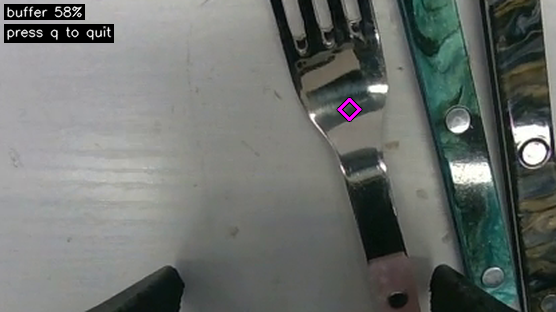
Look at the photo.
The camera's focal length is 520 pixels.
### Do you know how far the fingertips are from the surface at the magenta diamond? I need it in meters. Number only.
0.056

